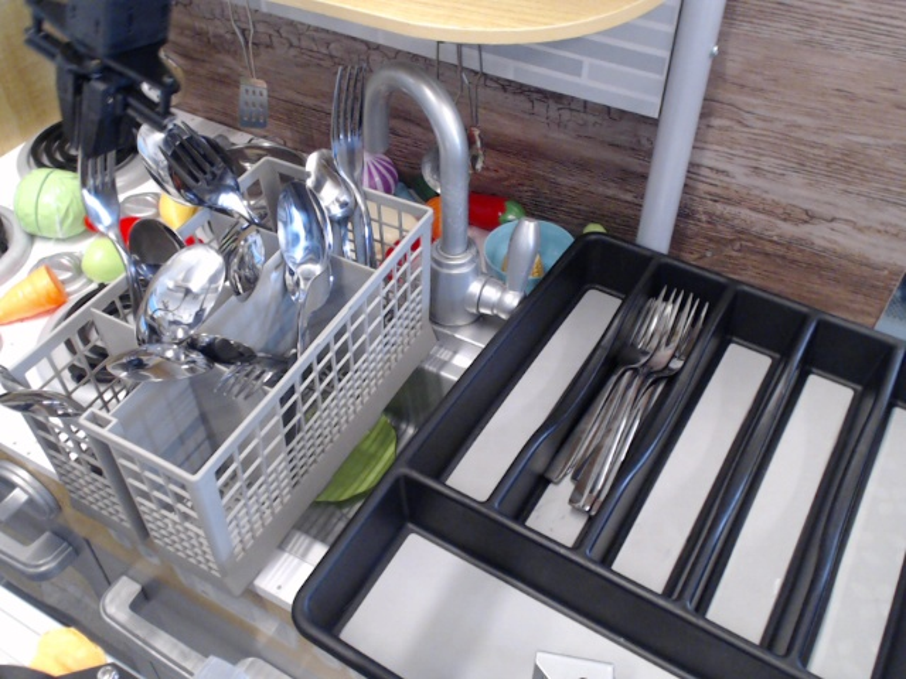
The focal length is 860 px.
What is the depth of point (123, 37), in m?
0.443
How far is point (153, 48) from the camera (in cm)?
45.9
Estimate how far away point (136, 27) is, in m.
0.447
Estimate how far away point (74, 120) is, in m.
0.476
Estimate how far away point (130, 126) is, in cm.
48.5
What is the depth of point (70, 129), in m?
0.478
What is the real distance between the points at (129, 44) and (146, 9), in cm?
2.0
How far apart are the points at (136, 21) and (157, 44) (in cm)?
2.0
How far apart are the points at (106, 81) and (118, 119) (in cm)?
3.0
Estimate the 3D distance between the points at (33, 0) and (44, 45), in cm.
2.3
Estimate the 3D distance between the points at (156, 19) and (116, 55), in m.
0.031
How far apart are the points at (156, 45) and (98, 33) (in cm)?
3.5
